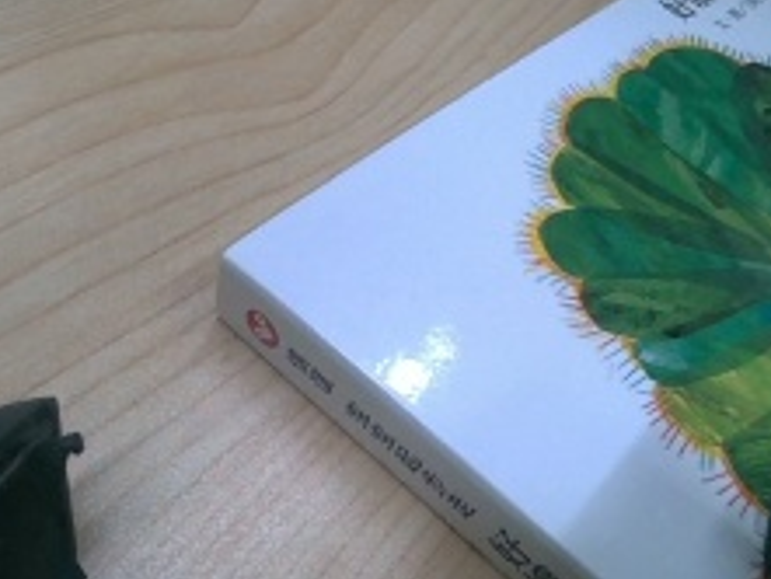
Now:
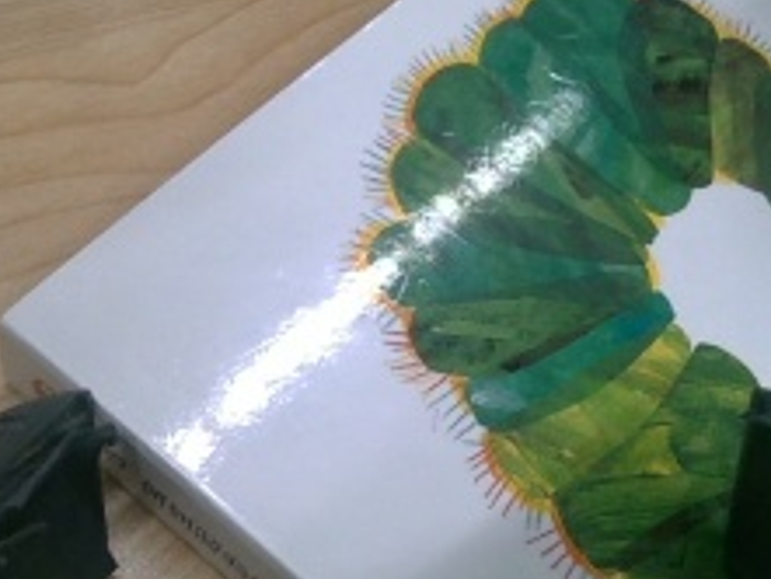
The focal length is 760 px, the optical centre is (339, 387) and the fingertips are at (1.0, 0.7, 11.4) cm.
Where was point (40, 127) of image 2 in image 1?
[152, 74]
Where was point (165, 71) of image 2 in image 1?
[258, 12]
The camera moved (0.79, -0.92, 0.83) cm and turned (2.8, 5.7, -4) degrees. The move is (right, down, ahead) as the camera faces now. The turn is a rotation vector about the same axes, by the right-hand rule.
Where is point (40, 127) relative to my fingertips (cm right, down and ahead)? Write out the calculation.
Match in image 1: (152, 74)
Lens distortion: small
Corrected for the turn = (152, 74) rotated by (-2.8, -5.7, 4) degrees = (96, 94)
Parallax in x = 96 - 40 = 56 px
Pixels from centre = 96 - 339 = -243 px
Depth = (focal length * move right - pixels from centre * move ahead) / parallax = (760 * 0.79 - (-243) * 0.83) / 56 = (600.4 - (-201.69)) / 56 = 802.09 / 56 = 14.3 cm
Right of the camera = (x - centre x) * depth / focal length = (40 - 339) * 14.3 / 760 = -5.6 cm
Down from the camera = (y - centre y) * depth / focal length = (127 - 387) * 14.3 / 760 = -4.9 cm
From the fingertips = (right, down, depth) - fingertips = (-5.6, -4.9, 14.3) - (1.0, 0.7, 11.4) = (-6.6, -5.6, 2.9) cm
Between the fingers? no
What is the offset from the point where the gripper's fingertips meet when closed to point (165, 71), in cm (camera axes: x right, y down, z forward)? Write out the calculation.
Match in image 1: (258, 12)
Lens distortion: small
Corrected for the turn = (258, 12) rotated by (-2.8, -5.7, 4) degrees = (208, 45)
Parallax in x = 208 - 165 = 43 px
Pixels from centre = 208 - 339 = -131 px
Depth = (focal length * move right - pixels from centre * move ahead) / parallax = (760 * 0.79 - (-131) * 0.83) / 43 = (600.4 - (-108.73)) / 43 = 709.13 / 43 = 16.5 cm
Right of the camera = (x - centre x) * depth / focal length = (165 - 339) * 16.5 / 760 = -3.8 cm
Down from the camera = (y - centre y) * depth / focal length = (71 - 387) * 16.5 / 760 = -6.9 cm
From the fingertips = (right, down, depth) - fingertips = (-3.8, -6.9, 16.5) - (1.0, 0.7, 11.4) = (-4.8, -7.6, 5.1) cm
Between the fingers? no
